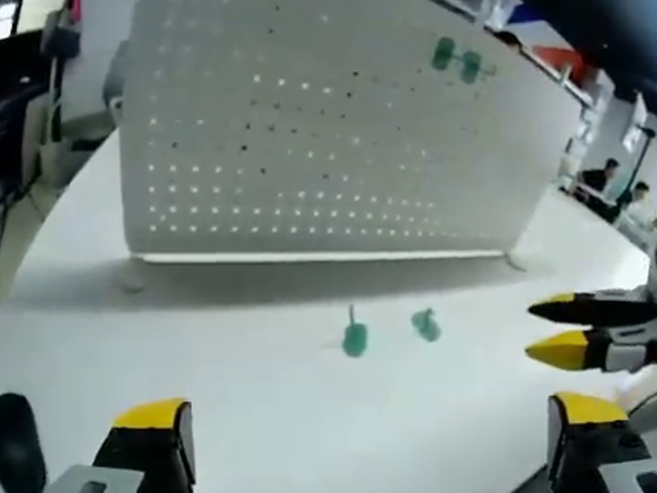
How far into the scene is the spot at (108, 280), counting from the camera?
12.9 in
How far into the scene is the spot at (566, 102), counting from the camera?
16.9 in
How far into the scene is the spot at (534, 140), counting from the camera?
18.1 in
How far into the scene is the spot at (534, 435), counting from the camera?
10.5 in
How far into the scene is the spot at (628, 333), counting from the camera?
6.1 in
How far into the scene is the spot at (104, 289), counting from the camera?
12.4 in
